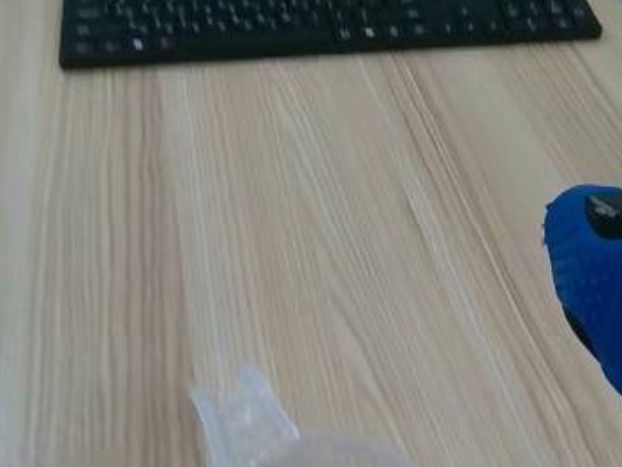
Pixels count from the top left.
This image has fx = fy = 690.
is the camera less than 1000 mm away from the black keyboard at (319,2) yes
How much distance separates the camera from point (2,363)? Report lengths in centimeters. 34.5 cm
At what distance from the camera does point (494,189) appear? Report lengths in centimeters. 43.3 cm
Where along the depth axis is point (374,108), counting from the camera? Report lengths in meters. 0.476 m
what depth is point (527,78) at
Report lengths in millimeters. 504 mm
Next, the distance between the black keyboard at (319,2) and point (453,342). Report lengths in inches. 11.7 in
